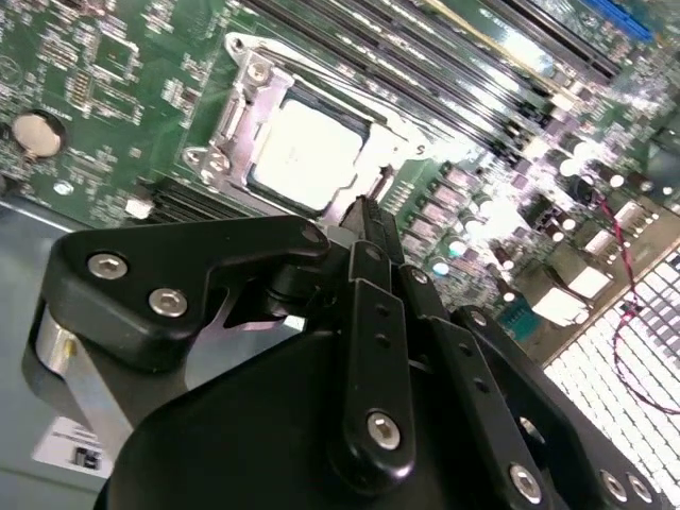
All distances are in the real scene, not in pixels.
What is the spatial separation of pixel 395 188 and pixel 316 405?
157 millimetres

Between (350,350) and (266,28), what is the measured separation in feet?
0.498

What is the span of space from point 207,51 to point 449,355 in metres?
0.163

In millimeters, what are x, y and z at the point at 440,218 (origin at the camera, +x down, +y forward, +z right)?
(-17, 222, 54)

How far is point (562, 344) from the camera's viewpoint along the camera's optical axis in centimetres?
22.4

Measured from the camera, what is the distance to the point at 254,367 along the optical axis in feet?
0.246

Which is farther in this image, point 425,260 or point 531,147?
point 425,260

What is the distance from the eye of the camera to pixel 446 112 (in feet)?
0.634

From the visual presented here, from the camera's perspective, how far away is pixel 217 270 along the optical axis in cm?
8.9

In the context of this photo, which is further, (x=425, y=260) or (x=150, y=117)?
(x=425, y=260)

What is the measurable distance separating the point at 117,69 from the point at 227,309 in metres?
0.144

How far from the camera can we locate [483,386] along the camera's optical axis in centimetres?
8.7

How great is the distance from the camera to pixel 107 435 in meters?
0.069

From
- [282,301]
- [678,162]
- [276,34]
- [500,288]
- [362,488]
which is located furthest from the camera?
[500,288]

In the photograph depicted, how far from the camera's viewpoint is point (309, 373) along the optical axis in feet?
0.261

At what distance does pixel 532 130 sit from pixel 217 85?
0.143m

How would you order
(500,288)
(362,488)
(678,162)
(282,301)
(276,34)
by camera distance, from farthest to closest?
(500,288)
(678,162)
(276,34)
(282,301)
(362,488)

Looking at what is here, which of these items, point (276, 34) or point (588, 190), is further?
point (588, 190)

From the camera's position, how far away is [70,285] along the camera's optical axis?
0.223 feet

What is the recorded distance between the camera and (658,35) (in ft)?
0.587

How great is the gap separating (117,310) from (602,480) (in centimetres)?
9.4

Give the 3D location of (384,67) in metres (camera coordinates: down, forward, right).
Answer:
(-0.080, 0.183, 0.020)

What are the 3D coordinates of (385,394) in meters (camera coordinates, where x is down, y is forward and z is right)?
(0.024, 0.071, 0.008)
